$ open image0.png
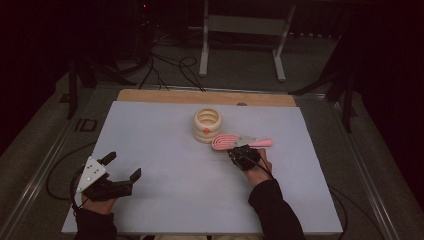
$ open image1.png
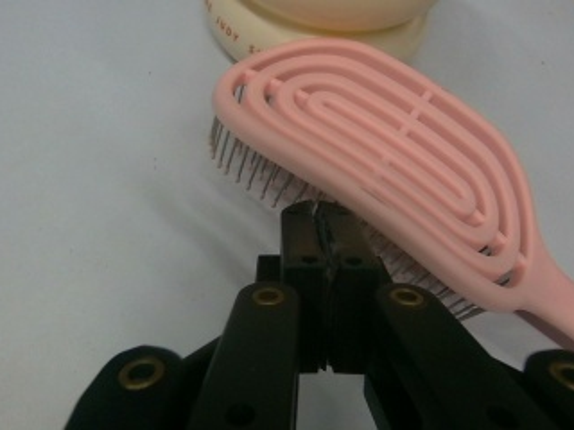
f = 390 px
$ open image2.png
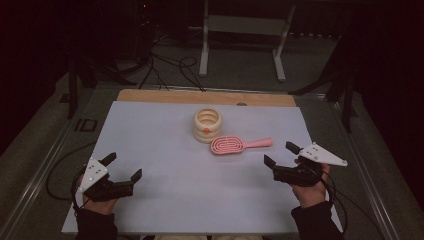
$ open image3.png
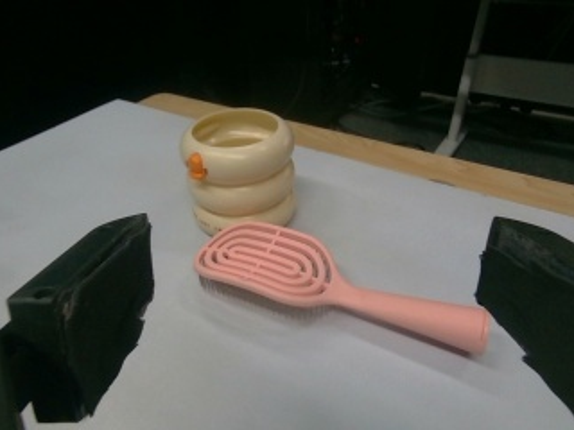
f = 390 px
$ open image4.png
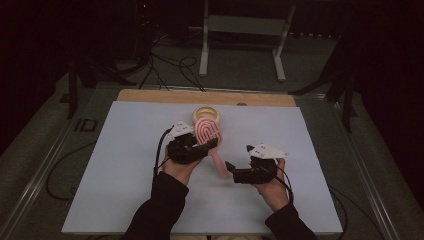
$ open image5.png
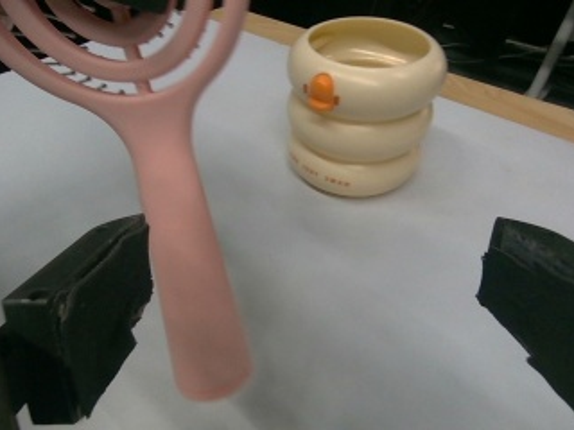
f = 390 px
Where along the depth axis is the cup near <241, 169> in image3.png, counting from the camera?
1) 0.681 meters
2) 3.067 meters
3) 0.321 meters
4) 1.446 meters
3) 0.321 meters
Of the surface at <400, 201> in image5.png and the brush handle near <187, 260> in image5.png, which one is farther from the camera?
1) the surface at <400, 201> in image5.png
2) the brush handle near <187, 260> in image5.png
1) the surface at <400, 201> in image5.png
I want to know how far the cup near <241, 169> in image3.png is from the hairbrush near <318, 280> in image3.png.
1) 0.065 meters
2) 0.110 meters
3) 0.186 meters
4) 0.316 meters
2) 0.110 meters
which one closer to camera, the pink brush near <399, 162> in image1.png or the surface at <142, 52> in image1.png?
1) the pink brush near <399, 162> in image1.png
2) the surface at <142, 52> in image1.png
1) the pink brush near <399, 162> in image1.png
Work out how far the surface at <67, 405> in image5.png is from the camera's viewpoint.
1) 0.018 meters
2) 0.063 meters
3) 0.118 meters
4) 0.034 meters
2) 0.063 meters
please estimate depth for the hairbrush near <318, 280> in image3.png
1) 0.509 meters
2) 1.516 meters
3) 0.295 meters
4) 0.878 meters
3) 0.295 meters
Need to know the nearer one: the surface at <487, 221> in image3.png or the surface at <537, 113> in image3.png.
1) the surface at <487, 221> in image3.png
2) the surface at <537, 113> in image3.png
1) the surface at <487, 221> in image3.png
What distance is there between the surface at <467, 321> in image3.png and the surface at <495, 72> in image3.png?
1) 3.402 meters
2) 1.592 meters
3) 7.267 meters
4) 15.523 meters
2) 1.592 meters
